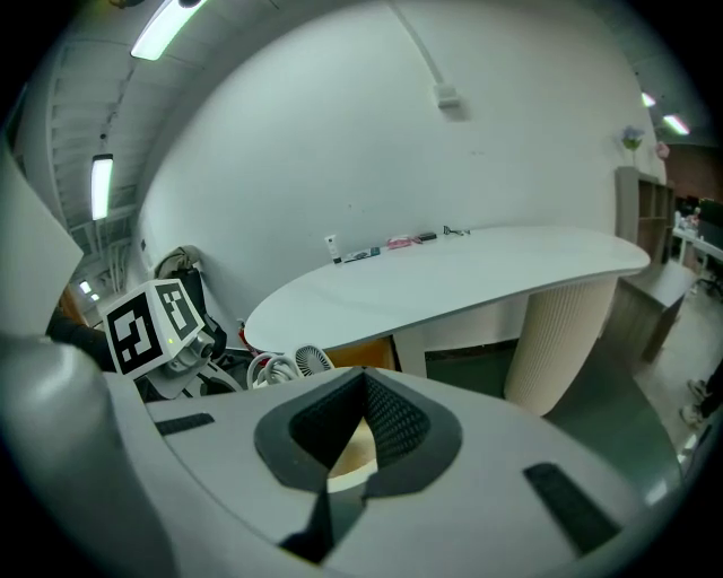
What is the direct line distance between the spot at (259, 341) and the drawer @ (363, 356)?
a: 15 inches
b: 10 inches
b

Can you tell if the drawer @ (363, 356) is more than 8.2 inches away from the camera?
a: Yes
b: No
a

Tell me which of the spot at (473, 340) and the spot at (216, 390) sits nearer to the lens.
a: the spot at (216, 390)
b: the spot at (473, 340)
a

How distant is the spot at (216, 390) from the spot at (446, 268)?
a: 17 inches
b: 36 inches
a

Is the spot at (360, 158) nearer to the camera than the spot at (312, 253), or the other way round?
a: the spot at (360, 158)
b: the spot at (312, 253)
a

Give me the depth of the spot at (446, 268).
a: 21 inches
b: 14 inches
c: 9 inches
b

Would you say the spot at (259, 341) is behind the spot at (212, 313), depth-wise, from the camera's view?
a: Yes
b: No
b

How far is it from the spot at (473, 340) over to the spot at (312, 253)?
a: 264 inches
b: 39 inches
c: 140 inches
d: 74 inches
b

